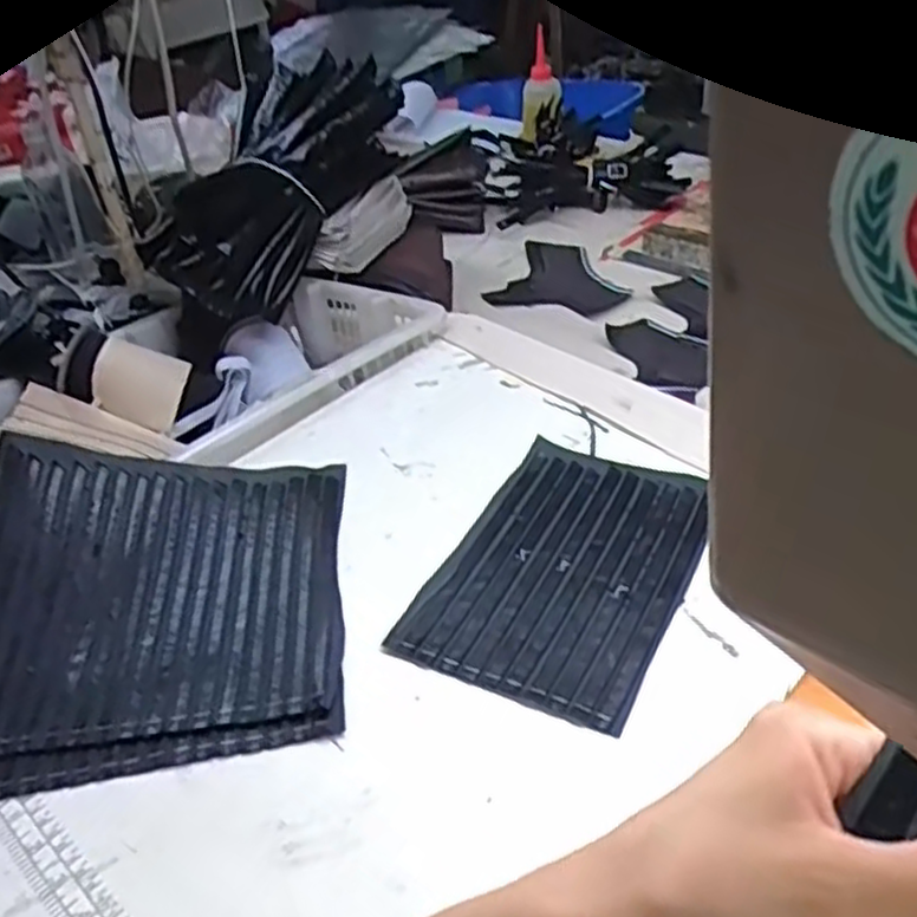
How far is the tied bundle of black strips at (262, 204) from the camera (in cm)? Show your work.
Edges: (374, 62), (190, 299)
True size ≈ 30.1 cm
Apparent size = √((374 − 190)² + (299 − 62)²) = 300 px
Focal length ≈ 900 px
Distance = focal length × true size ÷ apparent size = 900 × 30.1 ÷ 300 = 90.3 cm
